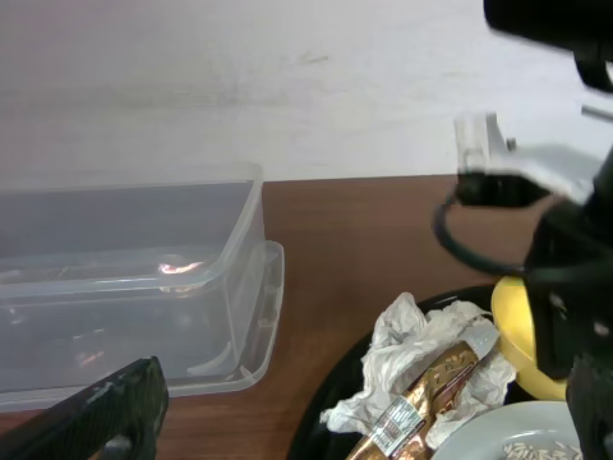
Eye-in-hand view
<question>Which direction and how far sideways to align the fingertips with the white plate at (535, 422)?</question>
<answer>Right 4.0 inches.</answer>
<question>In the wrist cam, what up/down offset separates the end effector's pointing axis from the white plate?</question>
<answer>Down 5.5 inches.</answer>
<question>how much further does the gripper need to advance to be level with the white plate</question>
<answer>4.0 inches.</answer>
